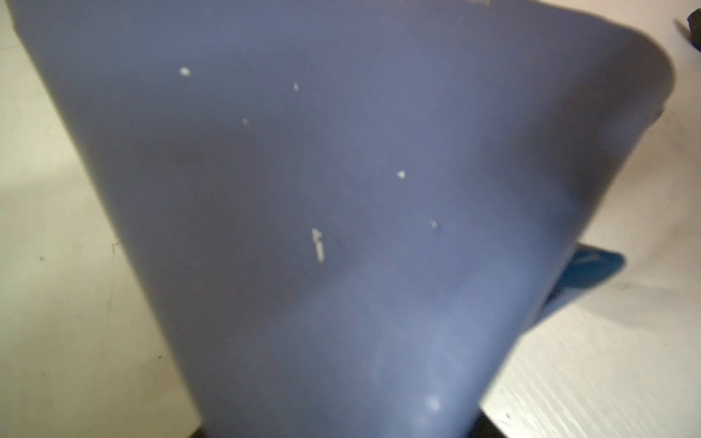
[INFO] the point at (x=604, y=395) distance from viewpoint: 10.8 centimeters
[INFO] range to the point at (x=409, y=351): 9.5 centimeters
[INFO] true distance the point at (x=172, y=397) to the point at (x=557, y=384): 16.1 centimeters
[INFO] Euclidean distance the point at (x=409, y=351) to the point at (x=485, y=408): 4.3 centimeters
[INFO] 3D dist the point at (x=126, y=291) to the point at (x=508, y=405): 17.2 centimeters
